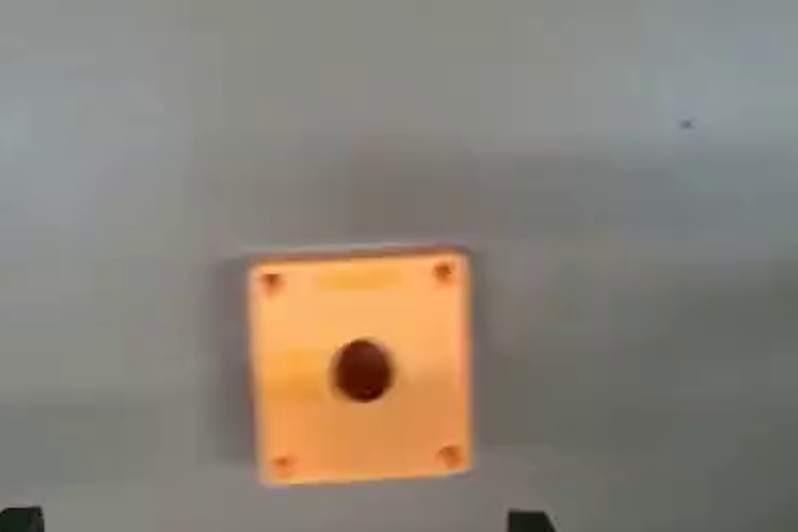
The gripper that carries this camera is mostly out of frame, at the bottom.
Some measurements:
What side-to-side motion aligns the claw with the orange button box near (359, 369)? It's 1.9 centimetres to the right.
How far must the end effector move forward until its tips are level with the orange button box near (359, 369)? It's 11.1 centimetres.
